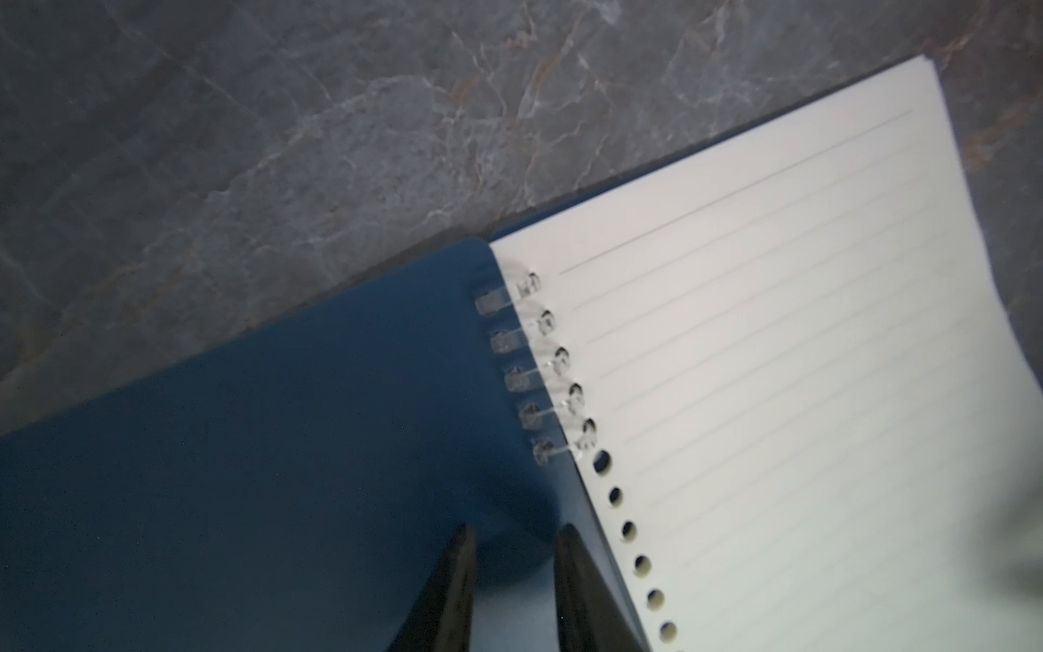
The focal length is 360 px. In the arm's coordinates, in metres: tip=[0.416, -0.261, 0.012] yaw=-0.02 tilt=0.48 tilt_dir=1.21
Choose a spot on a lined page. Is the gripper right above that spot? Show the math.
Lined page: at (805, 378)
Where the gripper would land: (517, 534)
Offset right in the picture ≈ 0.088 m
Offset up in the picture ≈ 0.036 m
Picture right, in the arm's axes = (cos(yaw), sin(yaw)) = (cos(-0.02), sin(-0.02)) = (1.000, -0.020)
Picture up, in the arm's axes = (-sin(yaw), cos(yaw)) = (0.020, 1.000)
Move = offset right × picture right + offset up × picture up = 0.088 × (1.000, -0.020) + 0.036 × (0.020, 1.000) = (0.089, 0.034) m
Goal = tip + move = (0.416, -0.261) + (0.089, 0.034) = (0.505, -0.227) m
Length of the move = √(0.089² + 0.034²) = 0.095 m
Lined up (within 0.02 m)? 0.095 ≥ 0.02, so no
